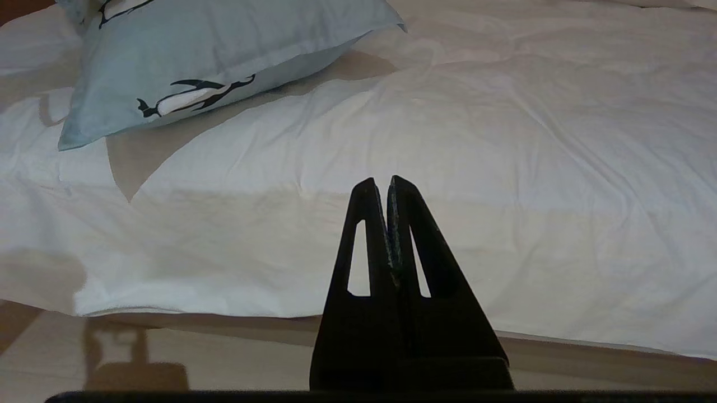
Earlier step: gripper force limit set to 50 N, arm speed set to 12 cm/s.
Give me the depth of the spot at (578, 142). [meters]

0.402

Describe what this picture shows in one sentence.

A black two-fingered gripper points toward a bed with a wrinkled white cover and a light blue pillow with penguins on it.

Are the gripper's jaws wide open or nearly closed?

The gripper's jaws are nearly closed, with their tips close together.

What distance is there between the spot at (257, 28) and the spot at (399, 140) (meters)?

0.194

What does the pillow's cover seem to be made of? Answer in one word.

Fabric

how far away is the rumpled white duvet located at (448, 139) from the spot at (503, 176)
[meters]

0.071

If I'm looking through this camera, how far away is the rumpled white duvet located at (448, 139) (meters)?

0.405

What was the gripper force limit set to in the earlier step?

The gripper force limit was set to 50 N.

